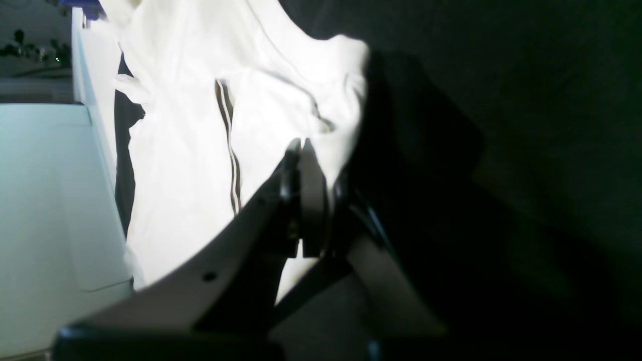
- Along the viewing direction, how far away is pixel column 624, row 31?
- ~0.072 metres
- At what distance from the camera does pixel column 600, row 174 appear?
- ~0.079 metres
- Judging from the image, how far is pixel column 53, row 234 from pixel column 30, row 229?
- ~0.046 metres
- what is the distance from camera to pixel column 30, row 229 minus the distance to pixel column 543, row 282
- ~0.537 metres
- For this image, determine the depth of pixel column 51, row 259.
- ~0.621 metres
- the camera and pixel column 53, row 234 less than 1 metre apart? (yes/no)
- Yes
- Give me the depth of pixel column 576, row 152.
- ~0.082 metres
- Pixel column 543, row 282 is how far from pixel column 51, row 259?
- ~0.885 metres
